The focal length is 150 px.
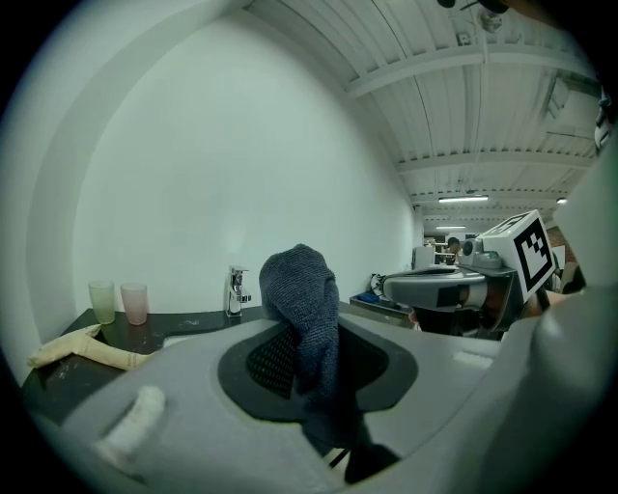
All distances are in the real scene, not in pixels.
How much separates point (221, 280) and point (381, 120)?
2389 millimetres

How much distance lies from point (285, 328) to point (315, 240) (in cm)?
71.1

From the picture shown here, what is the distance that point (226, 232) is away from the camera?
467 millimetres

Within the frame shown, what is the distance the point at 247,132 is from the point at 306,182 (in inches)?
14.56

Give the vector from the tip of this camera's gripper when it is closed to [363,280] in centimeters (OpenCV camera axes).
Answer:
(47.2, 26.9, 114.2)

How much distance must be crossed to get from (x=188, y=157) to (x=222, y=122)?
0.203m

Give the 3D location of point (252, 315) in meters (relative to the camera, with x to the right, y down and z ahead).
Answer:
(-0.200, 0.247, 0.454)

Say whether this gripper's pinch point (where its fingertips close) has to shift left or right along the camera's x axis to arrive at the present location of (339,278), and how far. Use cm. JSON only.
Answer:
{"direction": "right", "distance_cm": 19.0}

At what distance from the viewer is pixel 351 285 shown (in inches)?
43.03

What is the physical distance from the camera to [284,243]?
64.9cm

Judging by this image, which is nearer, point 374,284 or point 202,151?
point 202,151

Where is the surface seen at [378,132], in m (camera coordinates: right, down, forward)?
(0.961, -1.599, 1.658)

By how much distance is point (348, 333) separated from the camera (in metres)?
0.080

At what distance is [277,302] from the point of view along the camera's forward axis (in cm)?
9.3

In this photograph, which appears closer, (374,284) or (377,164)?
(374,284)

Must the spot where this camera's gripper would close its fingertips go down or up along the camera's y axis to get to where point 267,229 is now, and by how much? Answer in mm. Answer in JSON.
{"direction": "up", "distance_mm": 118}

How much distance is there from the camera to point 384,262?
1.683 m

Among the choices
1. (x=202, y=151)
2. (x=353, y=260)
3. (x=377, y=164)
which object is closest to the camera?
(x=202, y=151)

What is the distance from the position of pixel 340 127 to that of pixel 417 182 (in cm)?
288.8

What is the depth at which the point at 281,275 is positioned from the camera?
9.6cm

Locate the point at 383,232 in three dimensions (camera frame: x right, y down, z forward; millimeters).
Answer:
(875, -152, 1624)

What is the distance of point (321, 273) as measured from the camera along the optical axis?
9.8 cm

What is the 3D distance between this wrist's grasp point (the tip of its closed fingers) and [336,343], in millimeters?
30

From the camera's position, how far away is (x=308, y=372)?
0.264ft

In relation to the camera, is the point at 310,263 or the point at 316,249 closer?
the point at 310,263

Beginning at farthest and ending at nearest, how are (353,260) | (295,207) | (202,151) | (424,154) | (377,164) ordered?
(424,154) > (377,164) > (353,260) > (295,207) > (202,151)

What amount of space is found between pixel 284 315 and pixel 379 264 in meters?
1.646
